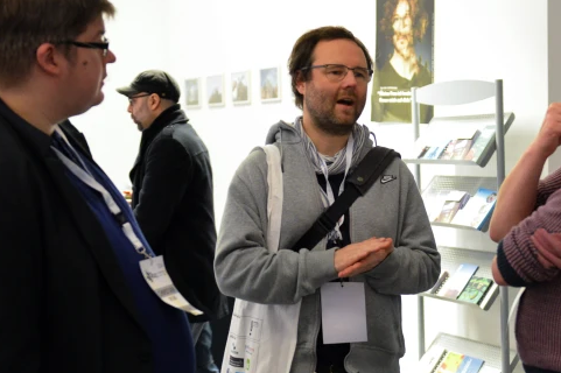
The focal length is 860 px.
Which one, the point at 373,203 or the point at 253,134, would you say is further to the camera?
the point at 253,134

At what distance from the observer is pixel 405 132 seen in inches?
204

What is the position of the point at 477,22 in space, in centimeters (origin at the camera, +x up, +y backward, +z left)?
(85, -446, -102)

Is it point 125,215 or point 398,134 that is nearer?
point 125,215

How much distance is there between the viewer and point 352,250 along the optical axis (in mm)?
1928

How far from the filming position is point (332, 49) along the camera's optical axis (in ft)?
7.08

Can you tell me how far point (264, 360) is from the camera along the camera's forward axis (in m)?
2.00

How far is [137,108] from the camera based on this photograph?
391 cm

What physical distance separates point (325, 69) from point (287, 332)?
65 centimetres

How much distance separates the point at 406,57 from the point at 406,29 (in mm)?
160

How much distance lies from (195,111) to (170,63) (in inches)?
34.2

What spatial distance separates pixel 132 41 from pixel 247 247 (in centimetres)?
750

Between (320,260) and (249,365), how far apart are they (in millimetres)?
317

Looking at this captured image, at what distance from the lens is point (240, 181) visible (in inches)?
81.7

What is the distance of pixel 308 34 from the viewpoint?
2204 mm

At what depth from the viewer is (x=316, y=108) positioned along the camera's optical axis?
2.15 m

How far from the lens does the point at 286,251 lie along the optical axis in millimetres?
1991

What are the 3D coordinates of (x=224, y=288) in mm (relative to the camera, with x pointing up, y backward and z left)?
(-243, -2055, 133)

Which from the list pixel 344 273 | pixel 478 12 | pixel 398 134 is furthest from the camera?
pixel 398 134

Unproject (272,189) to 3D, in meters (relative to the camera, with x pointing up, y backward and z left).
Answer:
(-0.01, -2.07, 0.02)

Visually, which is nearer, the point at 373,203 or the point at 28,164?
the point at 28,164

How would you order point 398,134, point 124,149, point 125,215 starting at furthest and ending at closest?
point 124,149 → point 398,134 → point 125,215

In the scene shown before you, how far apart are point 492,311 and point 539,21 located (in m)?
1.47
